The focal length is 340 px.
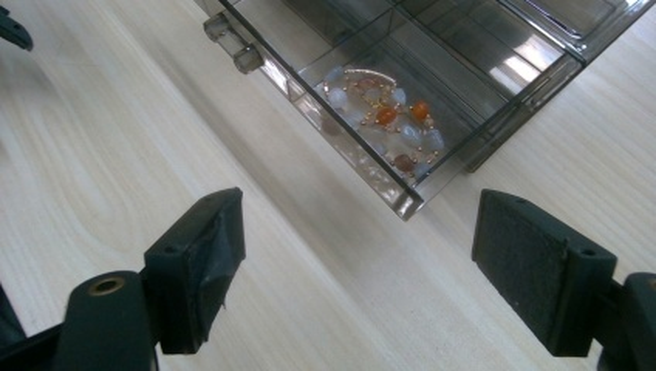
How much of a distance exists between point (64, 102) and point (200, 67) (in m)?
0.095

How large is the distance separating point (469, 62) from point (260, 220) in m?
0.149

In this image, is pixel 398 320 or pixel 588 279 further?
pixel 398 320

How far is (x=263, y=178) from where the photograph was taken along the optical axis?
218mm

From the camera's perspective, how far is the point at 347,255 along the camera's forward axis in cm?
20.3

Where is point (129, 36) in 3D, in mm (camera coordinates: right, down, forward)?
(-151, -115, 255)

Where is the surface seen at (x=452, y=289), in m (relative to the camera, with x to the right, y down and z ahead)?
(0.075, 0.062, 0.200)

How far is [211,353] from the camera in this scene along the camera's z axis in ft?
0.589

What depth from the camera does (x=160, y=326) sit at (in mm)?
67

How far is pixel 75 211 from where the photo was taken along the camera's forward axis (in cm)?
20.4

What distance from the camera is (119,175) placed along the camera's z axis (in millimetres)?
214

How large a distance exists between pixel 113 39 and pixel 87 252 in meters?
0.163

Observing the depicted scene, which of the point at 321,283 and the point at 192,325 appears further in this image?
the point at 321,283

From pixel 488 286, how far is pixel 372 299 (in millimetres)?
72

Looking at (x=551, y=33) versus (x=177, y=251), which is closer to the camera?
(x=177, y=251)

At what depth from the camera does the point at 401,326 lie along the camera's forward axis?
190mm

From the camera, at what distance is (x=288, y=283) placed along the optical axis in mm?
195

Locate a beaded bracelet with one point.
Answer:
(384,118)
